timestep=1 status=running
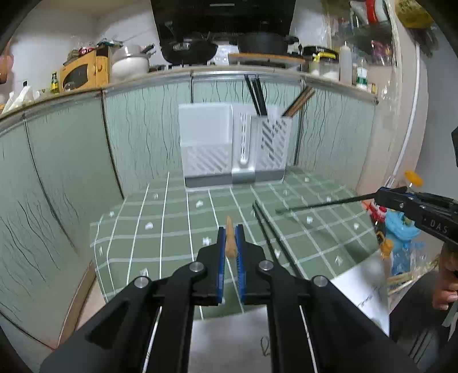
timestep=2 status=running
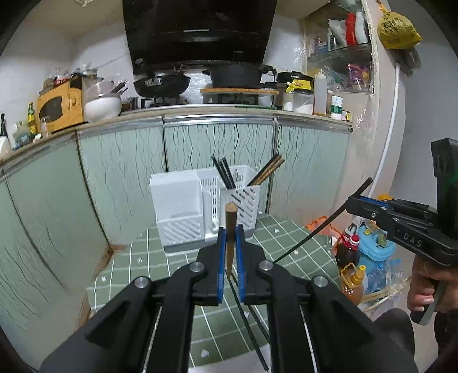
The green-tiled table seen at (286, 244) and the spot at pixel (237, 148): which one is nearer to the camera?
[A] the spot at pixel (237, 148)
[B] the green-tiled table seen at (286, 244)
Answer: B
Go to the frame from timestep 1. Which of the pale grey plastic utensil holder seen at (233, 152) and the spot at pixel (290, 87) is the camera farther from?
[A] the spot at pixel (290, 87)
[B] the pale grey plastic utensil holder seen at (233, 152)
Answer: A
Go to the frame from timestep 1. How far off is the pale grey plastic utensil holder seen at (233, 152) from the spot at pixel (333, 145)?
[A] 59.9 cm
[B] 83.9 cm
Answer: A
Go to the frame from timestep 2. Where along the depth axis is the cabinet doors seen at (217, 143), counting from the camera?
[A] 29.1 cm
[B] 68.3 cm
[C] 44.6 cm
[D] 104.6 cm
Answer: B
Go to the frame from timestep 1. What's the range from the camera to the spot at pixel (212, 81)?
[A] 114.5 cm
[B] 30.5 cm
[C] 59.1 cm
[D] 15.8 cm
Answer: C
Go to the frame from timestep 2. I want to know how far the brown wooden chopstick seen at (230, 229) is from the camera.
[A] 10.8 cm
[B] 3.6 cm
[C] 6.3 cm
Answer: A
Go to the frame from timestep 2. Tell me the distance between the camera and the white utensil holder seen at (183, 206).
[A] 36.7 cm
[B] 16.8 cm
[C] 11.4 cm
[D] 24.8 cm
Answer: A
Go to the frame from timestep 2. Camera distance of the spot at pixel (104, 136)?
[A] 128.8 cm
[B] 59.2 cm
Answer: B
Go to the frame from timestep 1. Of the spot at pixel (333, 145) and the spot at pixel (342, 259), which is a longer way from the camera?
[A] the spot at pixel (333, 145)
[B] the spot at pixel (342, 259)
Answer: A
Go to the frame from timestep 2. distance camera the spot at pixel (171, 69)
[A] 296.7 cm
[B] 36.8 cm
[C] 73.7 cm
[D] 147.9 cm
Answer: C
